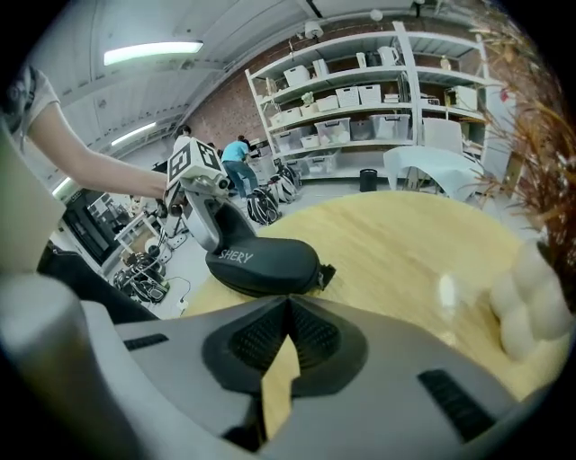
I'd like to know the distance between the case at 262,265 and the spot at pixel 300,186. 2.17 m
Checking: how far is the case at 262,265 from my camera right now? 0.13 m
What's the range from the camera to the spot at pixel 350,149? 1.91 m
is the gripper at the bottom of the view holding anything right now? no, there's nothing visible between its jaws.
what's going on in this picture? a fisheye view over a gripper's jaws shows a round wooden table with a dark case on it, someone's arm holding another gripper device with black and white markers, and white shelves full of bins in a workshop-like room.
